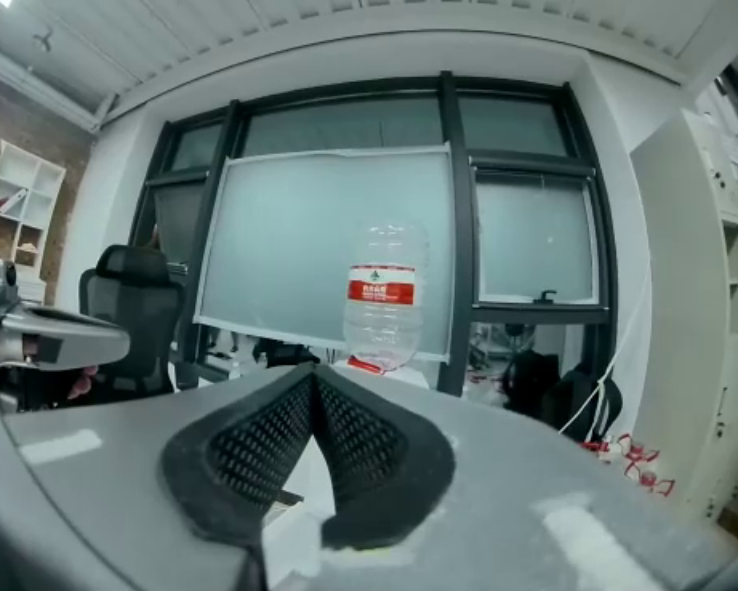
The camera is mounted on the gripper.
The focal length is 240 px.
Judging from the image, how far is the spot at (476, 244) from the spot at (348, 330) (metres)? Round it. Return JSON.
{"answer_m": 0.8}
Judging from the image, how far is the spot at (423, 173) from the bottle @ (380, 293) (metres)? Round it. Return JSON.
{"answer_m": 1.0}
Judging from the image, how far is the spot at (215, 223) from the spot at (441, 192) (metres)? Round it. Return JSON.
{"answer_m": 1.5}
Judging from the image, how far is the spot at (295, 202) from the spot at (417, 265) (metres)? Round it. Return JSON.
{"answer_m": 1.0}
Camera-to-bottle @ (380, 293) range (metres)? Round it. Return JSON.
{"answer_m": 0.6}
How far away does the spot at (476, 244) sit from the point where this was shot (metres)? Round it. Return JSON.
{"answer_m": 1.2}
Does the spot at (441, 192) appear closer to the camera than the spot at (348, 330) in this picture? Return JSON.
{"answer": false}
